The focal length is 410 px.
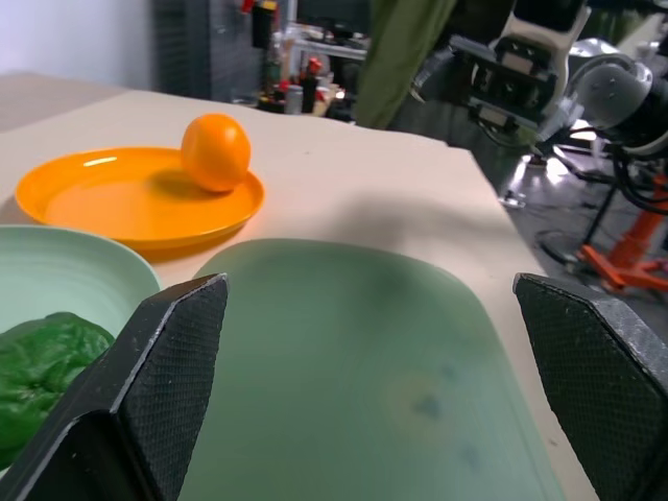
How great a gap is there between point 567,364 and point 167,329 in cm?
7.4

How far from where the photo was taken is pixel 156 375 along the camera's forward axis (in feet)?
0.210

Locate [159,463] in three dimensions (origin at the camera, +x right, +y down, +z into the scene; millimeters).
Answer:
(-27, 33, 63)

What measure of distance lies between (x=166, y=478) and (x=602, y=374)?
74 mm

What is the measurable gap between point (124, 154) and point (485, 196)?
419mm

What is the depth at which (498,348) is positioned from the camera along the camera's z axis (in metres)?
0.267

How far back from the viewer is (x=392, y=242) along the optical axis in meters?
0.372

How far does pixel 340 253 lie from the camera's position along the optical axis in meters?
0.342

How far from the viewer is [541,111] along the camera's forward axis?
0.873 ft

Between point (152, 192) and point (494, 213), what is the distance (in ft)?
1.198

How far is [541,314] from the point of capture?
0.287 feet

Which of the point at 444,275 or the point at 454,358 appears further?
the point at 444,275

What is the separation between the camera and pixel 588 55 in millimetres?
329

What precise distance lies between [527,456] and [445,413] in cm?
4.3

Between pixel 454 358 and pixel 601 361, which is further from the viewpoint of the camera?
pixel 454 358

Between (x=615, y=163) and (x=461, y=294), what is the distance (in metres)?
0.241

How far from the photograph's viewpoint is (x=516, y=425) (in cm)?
21.6

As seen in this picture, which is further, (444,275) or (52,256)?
(444,275)

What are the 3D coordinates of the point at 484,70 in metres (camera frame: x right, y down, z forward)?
(0.103, -0.124, 0.278)

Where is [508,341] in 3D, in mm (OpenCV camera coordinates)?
(116, 60, 274)

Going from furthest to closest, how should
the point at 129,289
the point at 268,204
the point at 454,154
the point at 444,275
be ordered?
the point at 454,154
the point at 268,204
the point at 444,275
the point at 129,289

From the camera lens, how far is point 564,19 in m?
0.249

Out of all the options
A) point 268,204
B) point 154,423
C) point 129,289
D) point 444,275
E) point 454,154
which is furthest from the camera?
point 454,154
